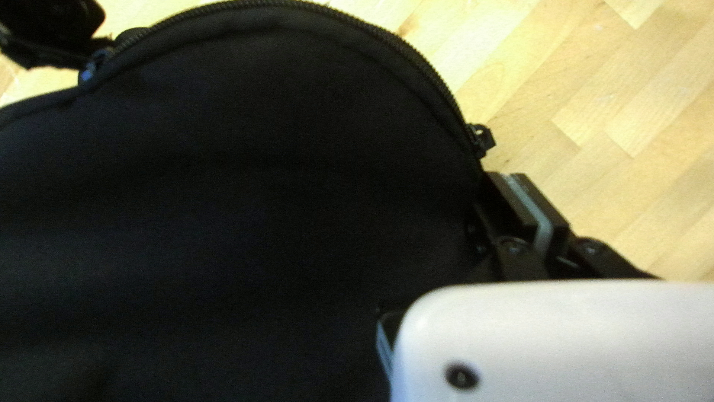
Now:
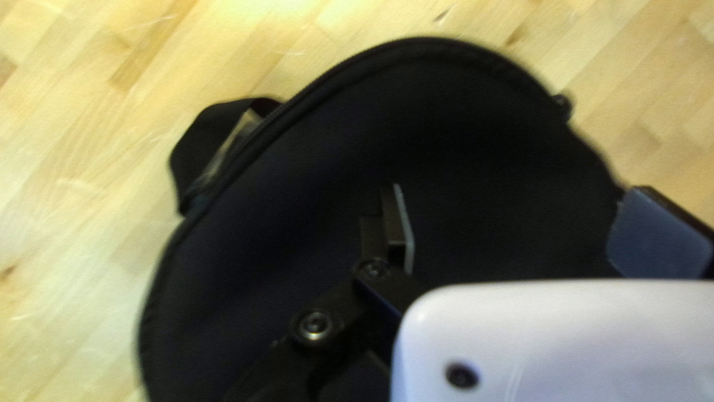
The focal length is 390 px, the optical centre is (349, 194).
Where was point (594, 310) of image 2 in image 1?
on the gripper
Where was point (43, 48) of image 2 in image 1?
out of view
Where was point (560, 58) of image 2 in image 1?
[458, 50]
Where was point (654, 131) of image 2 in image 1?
[572, 131]
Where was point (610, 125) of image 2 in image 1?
[519, 125]
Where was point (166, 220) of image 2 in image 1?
hidden
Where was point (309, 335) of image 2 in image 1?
on the gripper
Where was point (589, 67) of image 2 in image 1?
[491, 59]
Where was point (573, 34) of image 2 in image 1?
[471, 22]
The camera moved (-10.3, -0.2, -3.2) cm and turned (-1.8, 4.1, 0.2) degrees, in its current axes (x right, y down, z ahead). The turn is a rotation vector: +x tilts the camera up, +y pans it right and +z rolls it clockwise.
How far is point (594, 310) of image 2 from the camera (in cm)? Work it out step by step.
Same point in image 1: it moves with the camera, so can't triangulate
Depth ≈ 8.1 cm
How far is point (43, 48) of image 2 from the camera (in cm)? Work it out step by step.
Same point in image 1: out of view, so can't triangulate
Depth ≈ 28.9 cm
